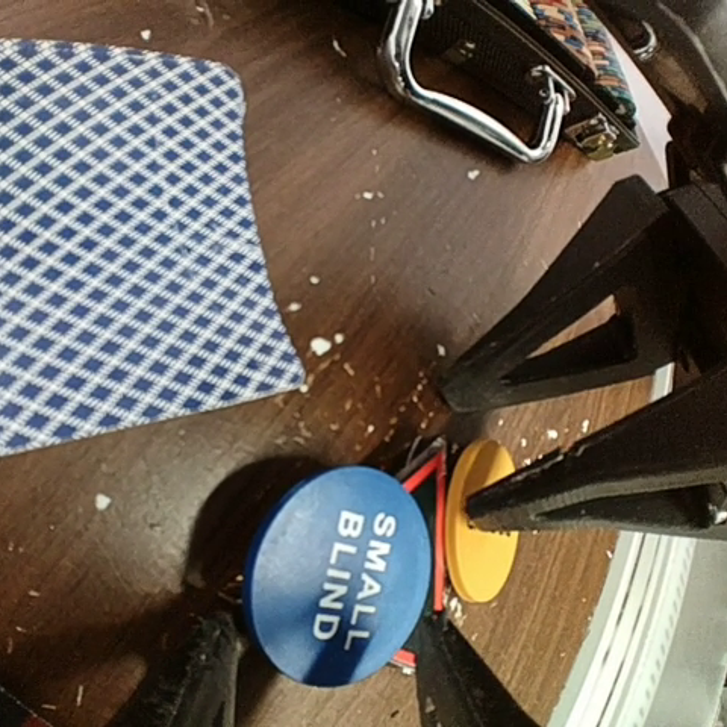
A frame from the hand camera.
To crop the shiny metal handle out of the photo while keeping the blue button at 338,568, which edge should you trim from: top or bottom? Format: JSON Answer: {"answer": "top"}
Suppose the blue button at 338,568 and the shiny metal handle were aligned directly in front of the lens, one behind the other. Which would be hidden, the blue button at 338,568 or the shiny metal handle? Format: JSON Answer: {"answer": "the shiny metal handle"}
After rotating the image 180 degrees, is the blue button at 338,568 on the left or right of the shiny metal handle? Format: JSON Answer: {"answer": "right"}
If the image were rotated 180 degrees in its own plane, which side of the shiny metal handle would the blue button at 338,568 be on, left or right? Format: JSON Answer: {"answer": "right"}
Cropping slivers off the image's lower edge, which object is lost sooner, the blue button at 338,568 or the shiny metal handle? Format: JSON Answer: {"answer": "the blue button"}
